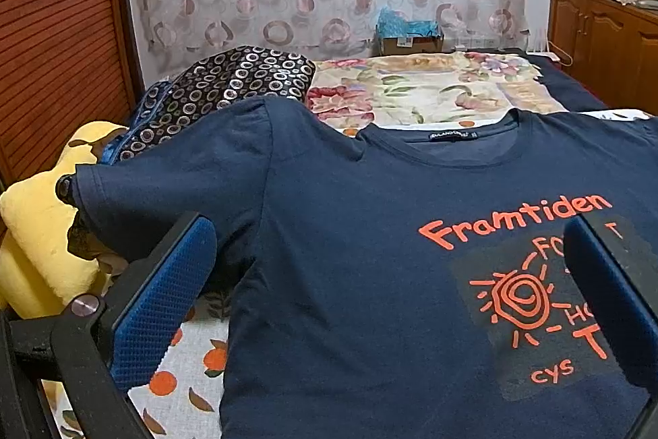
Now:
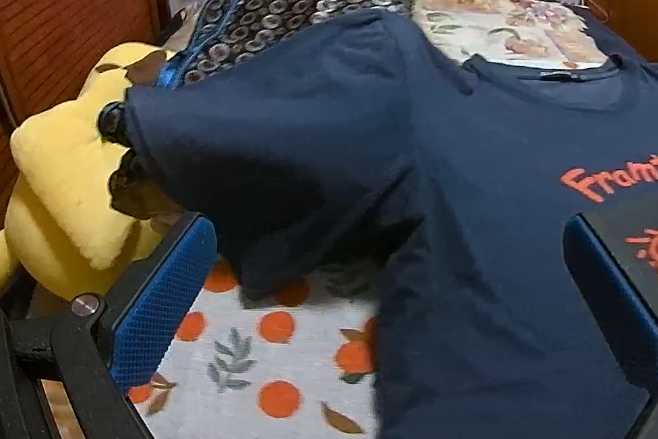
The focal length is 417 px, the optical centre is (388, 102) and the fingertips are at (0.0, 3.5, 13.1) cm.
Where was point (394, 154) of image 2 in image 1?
[243, 211]
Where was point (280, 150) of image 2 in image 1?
[170, 210]
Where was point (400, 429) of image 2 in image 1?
[234, 411]
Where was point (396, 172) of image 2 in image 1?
[240, 224]
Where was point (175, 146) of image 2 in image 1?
[102, 206]
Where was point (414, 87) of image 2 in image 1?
[285, 159]
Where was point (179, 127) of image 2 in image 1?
[106, 193]
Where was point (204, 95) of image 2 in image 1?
[128, 169]
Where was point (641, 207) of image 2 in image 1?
[492, 253]
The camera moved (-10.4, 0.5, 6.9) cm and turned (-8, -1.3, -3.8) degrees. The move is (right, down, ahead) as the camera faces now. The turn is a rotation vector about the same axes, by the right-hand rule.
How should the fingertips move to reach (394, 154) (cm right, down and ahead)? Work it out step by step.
Match in image 1: (243, 211)
Lens distortion: too large to triangulate
Depth by eye ≈ 22.0 cm
Right of the camera = (x - centre x) × depth / focal length = (394 - 388) × 22.0 / 417 = 0.3 cm
Down from the camera = (y - centre y) × depth / focal length = (154 - 102) × 22.0 / 417 = 2.7 cm
From the fingertips = (right, down, depth) - fingertips = (0.3, 2.7, 22.0) - (0.0, 3.5, 13.1) = (0.3, -0.8, 8.9) cm
Between the fingers? no
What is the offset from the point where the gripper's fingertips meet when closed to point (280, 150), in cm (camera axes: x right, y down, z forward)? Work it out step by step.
Match in image 1: (170, 210)
Lens distortion: too large to triangulate
Depth by eye ≈ 20.5 cm
Right of the camera = (x - centre x) × depth / focal length = (280 - 388) × 20.5 / 417 = -5.3 cm
Down from the camera = (y - centre y) × depth / focal length = (150 - 102) × 20.5 / 417 = 2.4 cm
From the fingertips = (right, down, depth) - fingertips = (-5.3, 2.4, 20.5) - (0.0, 3.5, 13.1) = (-5.3, -1.1, 7.4) cm
Between the fingers? no
